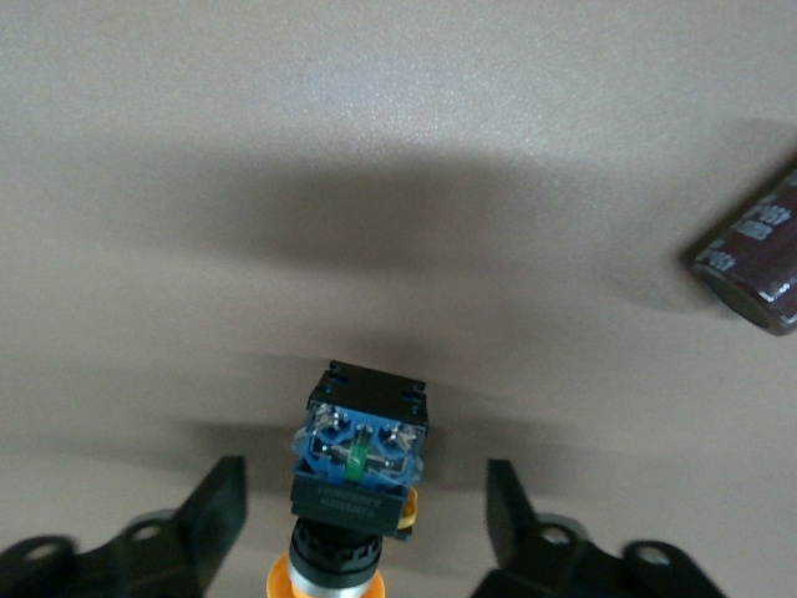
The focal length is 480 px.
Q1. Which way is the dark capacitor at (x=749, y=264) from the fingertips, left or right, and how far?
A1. right 10.0 cm

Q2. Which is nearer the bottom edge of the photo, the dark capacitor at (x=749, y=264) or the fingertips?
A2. the fingertips

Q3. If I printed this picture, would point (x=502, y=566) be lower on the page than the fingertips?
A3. yes

